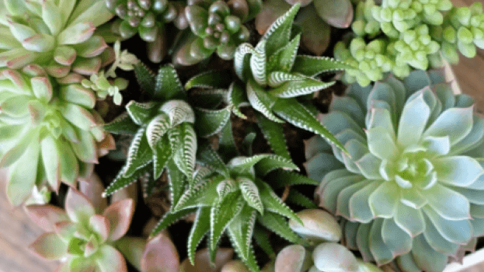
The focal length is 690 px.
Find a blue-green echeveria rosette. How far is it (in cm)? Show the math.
Pixel: (408, 172)
Edge pixels: (356, 85), (454, 257)
Size in pixels = √((454 - 356)² + (257 - 85)²) = 198 px
True size ≈ 9.2 cm
Distance from the camera = focal length × true size / size in pixels = 690 × 9.2 / 198 = 32.1 cm
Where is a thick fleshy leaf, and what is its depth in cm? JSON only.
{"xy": [159, 263], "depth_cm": 31.7}
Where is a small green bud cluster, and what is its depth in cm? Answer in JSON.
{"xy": [412, 33], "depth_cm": 29.8}
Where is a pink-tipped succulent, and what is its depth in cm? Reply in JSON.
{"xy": [82, 249], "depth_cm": 32.5}
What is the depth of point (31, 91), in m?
0.31
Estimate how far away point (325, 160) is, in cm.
32.9
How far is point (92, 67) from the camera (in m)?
0.31
